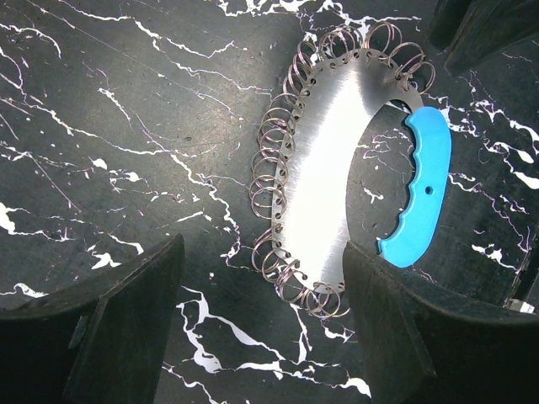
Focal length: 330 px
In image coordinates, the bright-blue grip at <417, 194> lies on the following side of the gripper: right.
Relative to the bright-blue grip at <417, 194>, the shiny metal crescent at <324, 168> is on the left in the image.
